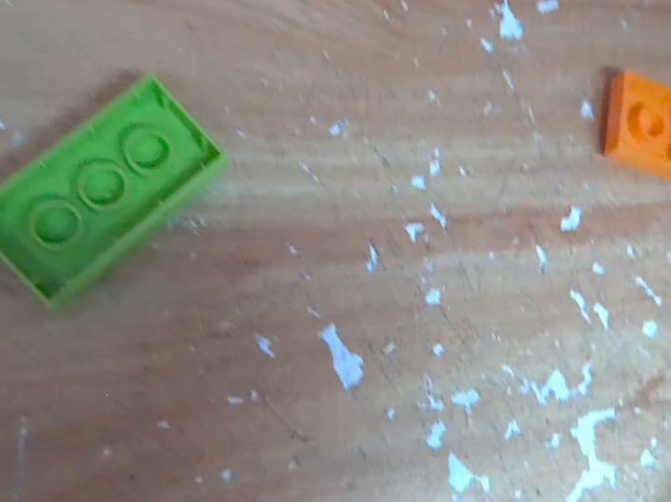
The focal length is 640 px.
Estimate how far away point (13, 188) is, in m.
0.177
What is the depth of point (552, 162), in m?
0.249
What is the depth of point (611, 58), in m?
0.268
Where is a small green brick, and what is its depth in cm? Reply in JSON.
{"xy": [96, 195], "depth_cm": 18.6}
